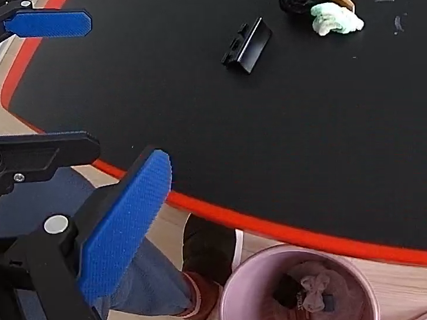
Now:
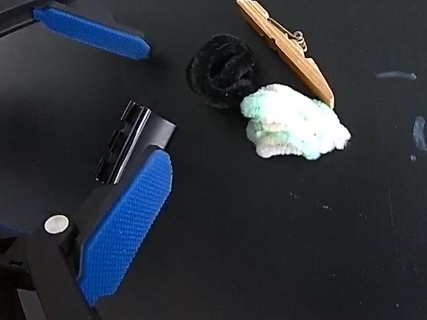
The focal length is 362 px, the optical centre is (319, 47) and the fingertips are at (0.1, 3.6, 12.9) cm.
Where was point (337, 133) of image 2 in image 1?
[358, 22]
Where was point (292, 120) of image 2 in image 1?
[336, 13]
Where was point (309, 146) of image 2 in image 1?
[345, 25]
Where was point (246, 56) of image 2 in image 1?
out of view
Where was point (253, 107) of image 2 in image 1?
[316, 10]
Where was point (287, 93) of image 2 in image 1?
[331, 4]
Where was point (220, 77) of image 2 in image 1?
[298, 0]
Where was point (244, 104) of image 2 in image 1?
[312, 9]
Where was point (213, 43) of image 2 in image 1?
out of view
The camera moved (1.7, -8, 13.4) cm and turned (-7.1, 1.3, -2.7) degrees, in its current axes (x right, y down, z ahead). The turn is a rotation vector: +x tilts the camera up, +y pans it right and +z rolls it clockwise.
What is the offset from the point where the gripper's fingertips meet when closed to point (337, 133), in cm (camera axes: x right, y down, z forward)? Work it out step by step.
Same point in image 1: (358, 22)
Lens distortion: small
With the camera's turn undone = (358, 22) rotated by (7.1, -1.3, 2.7) degrees = (352, -22)
Shift in y = -22 - 133 = -155 px
Pixels from centre = -22 - 47 = -69 px
Depth = (focal length × move down - pixels from centre × move ahead) / shift = (362 × (-8) - (-69) × 13.4) / (-155) = (-2896 - (-924.6)) / (-155) = -1971.4 / (-155) = 12.7 cm
Right of the camera = (x - centre x) × depth / focal length = (337 - 319) × 12.7 / 362 = 0.6 cm
Down from the camera = (y - centre y) × depth / focal length = (133 - 47) × 12.7 / 362 = 3.0 cm
Offset = (right, down, depth) - fingertips = (0.6, 3.0, 12.7) - (0.1, 3.6, 12.9) = (0.5, -0.6, -0.2) cm
Would closing now pinch that exact spot? yes
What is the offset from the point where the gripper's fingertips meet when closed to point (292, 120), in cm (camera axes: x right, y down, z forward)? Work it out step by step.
Same point in image 1: (336, 13)
Lens distortion: small
With the camera's turn undone = (336, 13) rotated by (7.1, -1.3, 2.7) degrees = (331, -32)
Shift in y = -32 - 120 = -152 px
Pixels from centre = -32 - 47 = -79 px
Depth = (focal length × move down - pixels from centre × move ahead) / shift = (362 × (-8) - (-79) × 13.4) / (-152) = (-2896 - (-1058.6)) / (-152) = -1837.4 / (-152) = 12.1 cm
Right of the camera = (x - centre x) × depth / focal length = (292 - 319) × 12.1 / 362 = -0.9 cm
Down from the camera = (y - centre y) × depth / focal length = (120 - 47) × 12.1 / 362 = 2.4 cm
Offset = (right, down, depth) - fingertips = (-0.9, 2.4, 12.1) - (0.1, 3.6, 12.9) = (-1.0, -1.2, -0.8) cm
Would closing now pinch that exact spot? maybe
